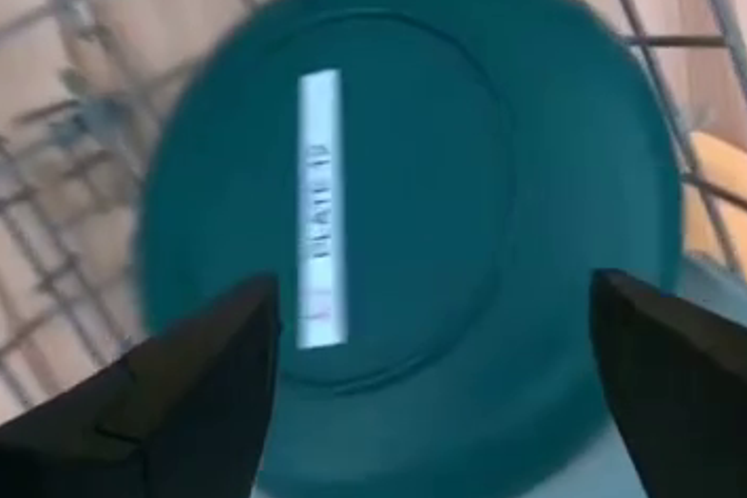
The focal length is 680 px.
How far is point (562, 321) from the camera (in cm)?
17.9
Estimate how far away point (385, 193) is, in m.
0.200
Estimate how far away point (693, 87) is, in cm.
32.5
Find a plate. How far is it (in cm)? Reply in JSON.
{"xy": [408, 260], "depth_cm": 19.2}
